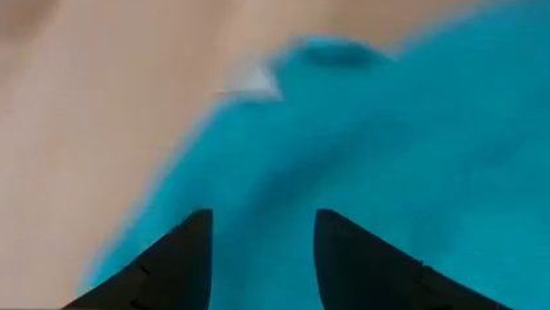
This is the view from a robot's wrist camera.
the cloth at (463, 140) horizontal side vs hand: right
the cloth along-axis offset from the gripper tips: 0.06 m
